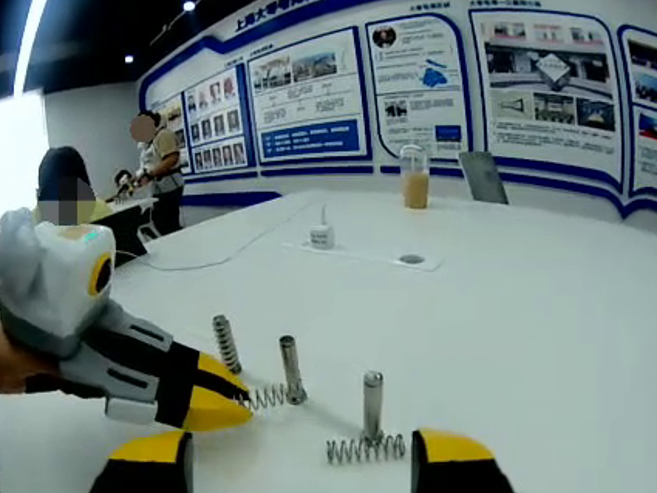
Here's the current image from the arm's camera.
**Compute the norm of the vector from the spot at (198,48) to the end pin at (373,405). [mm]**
3960 millimetres.

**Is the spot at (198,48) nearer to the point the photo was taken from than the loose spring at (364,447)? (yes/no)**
No.

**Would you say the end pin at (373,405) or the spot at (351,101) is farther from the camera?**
The spot at (351,101).

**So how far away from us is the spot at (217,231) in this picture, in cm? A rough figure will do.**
82 centimetres.

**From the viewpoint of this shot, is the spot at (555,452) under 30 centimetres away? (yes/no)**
Yes.

